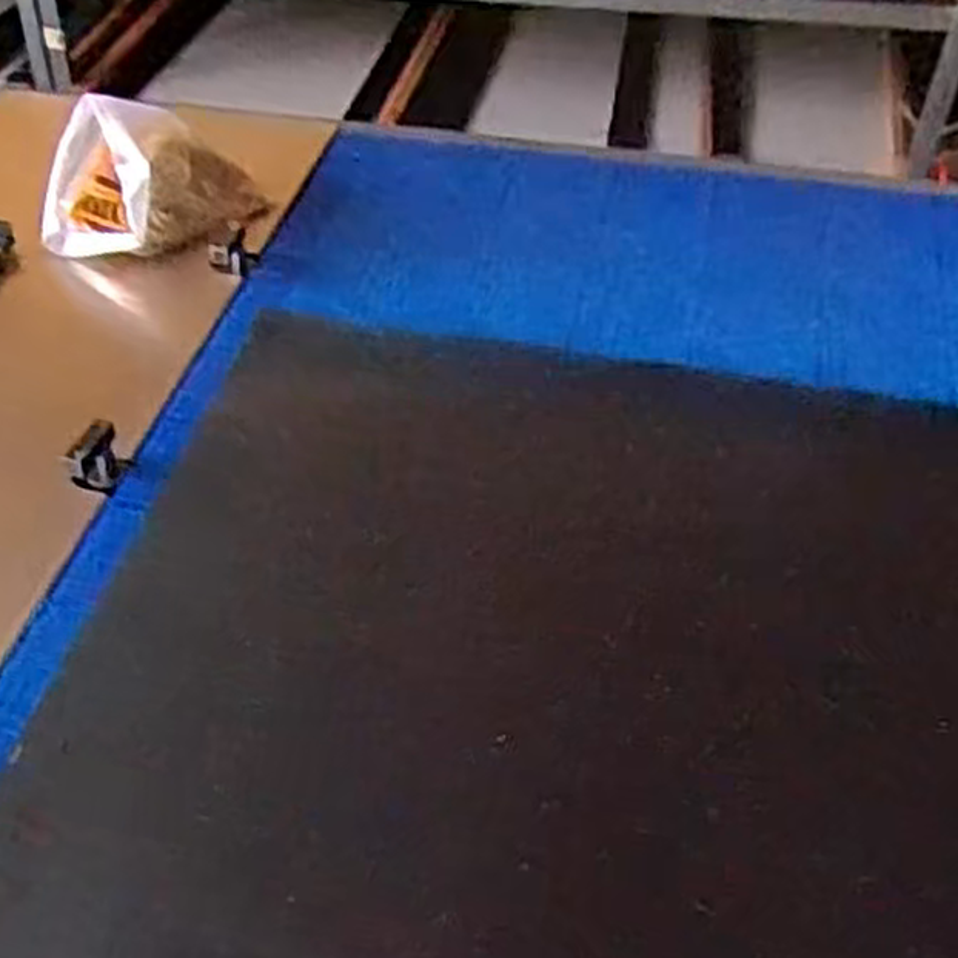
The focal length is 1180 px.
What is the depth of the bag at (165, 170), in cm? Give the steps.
Edge pixels: (42, 205), (270, 205)
Actual size ≈ 21.2 cm
Size in pixels = 270 - 42 = 228 px
Depth = focal length · actual size / size in pixels = 1180 · 21.2 / 228 = 109.7 cm
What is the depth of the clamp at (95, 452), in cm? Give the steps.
Edge pixels: (115, 428), (69, 479)
Actual size ≈ 5.2 cm
Size in pixels = √((115 - 69)² + (479 - 428)²) = 69 px
Depth = focal length · actual size / size in pixels = 1180 · 5.2 / 69 = 88.9 cm
